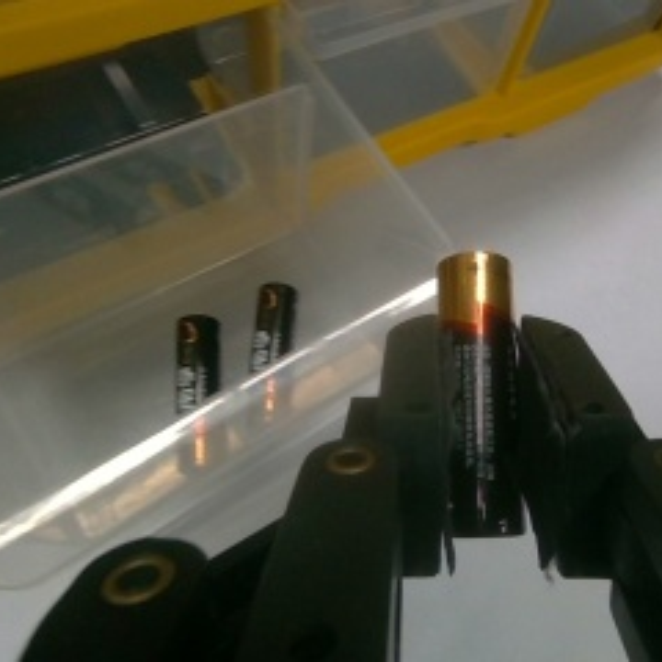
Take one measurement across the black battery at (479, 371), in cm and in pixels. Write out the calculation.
Actual size: about 4.4 cm
Edges: (476, 252), (484, 536)
Size in the image = sqrt((484 - 476)^2 + (536 - 252)^2) = 284 px
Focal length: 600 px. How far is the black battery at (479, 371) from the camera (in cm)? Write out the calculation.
Distance = focal length * actual size / size in the image = 600 * 4.4 / 284 = 9.3 cm
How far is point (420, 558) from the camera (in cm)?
7.7
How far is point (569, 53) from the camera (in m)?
0.299
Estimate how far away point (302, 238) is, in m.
0.259
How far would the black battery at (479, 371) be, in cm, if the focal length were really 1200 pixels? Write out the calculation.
Distance = focal length * actual size / size in the image = 1200 * 4.4 / 284 = 18.6 cm
